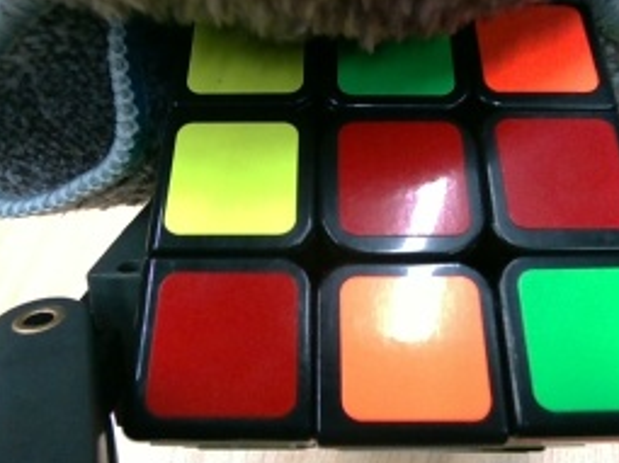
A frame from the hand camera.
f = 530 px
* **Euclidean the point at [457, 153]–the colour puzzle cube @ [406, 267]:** 2.0 centimeters
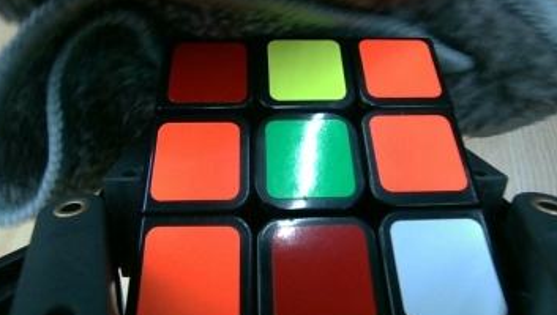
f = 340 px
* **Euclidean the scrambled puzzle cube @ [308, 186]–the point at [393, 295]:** 2.5 centimeters
